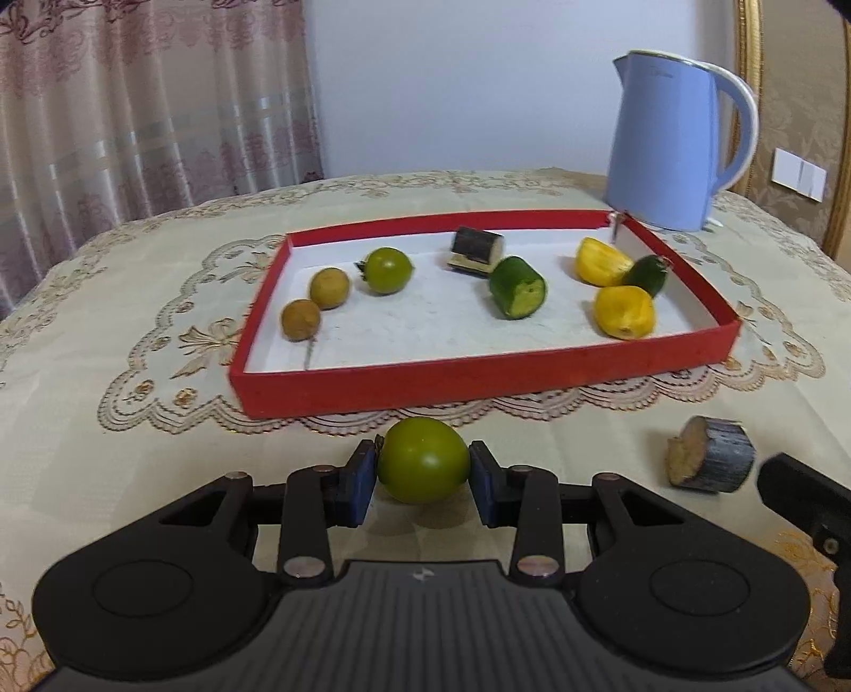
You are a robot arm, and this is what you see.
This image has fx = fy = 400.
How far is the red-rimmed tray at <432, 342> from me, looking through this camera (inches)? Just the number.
9.7
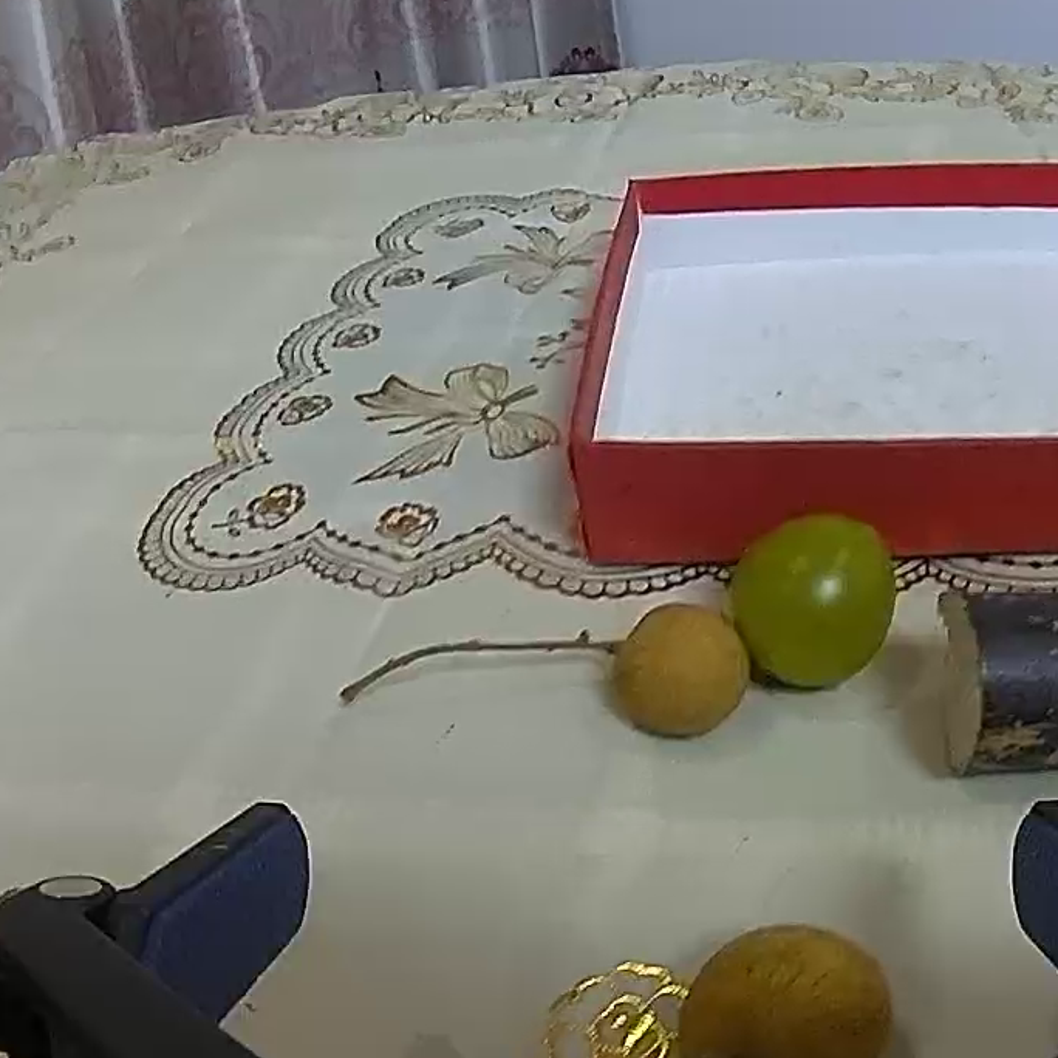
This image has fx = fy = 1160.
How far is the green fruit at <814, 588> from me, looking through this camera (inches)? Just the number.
8.9
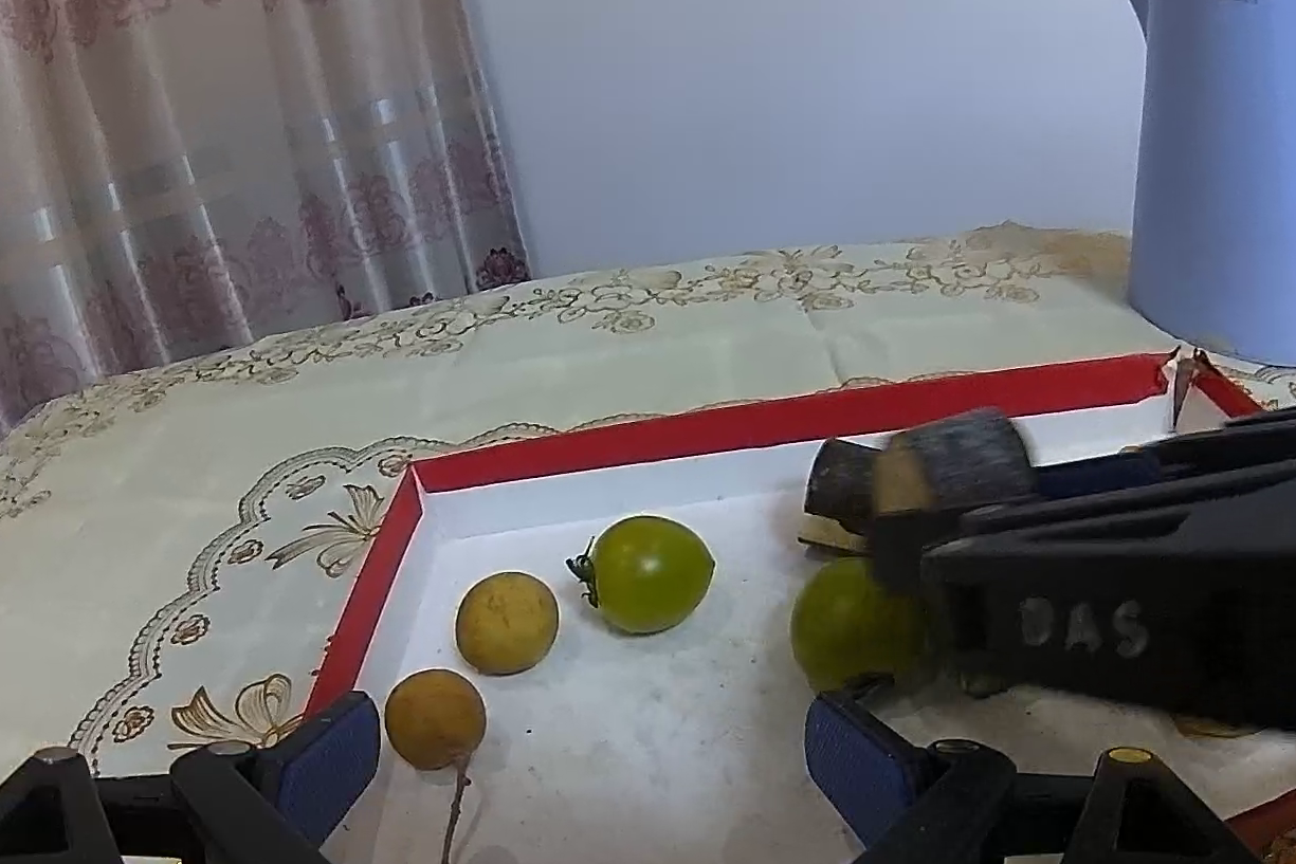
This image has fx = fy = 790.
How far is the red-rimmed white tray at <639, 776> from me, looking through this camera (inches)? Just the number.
7.6
